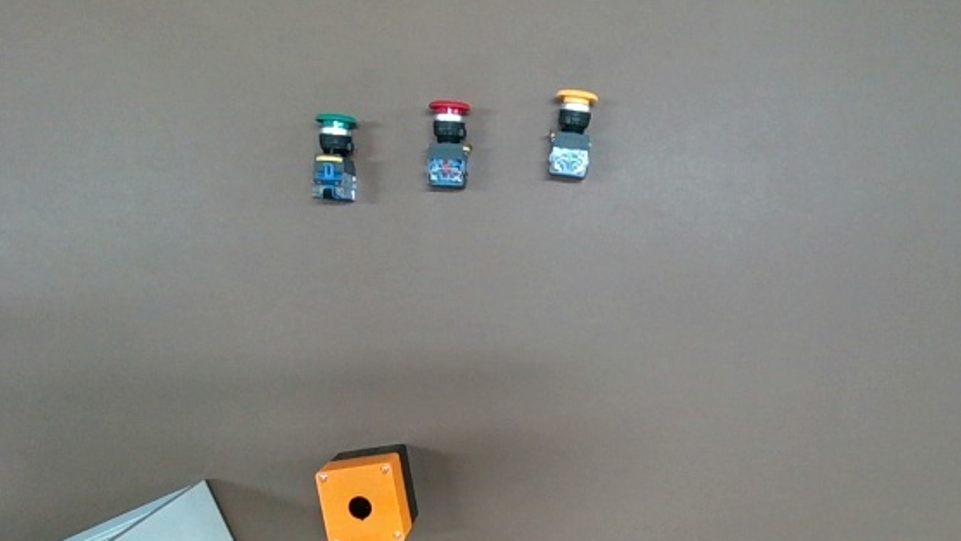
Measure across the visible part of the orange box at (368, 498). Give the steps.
Real size ≈ 8.3 cm
Opposite edges: (322, 506), (412, 491)
Size in the image = √((412 - 322)² + (506 - 491)²) = 91 px
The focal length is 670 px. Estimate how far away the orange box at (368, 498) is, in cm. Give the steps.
Depth = focal length · real size / size in the image = 670 · 8.3 / 91 = 61.1 cm
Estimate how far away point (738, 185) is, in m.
0.642
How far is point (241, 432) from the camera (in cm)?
67.7
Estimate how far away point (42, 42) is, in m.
0.641
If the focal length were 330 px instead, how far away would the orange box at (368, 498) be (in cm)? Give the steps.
Depth = focal length · real size / size in the image = 330 · 8.3 / 91 = 30.1 cm
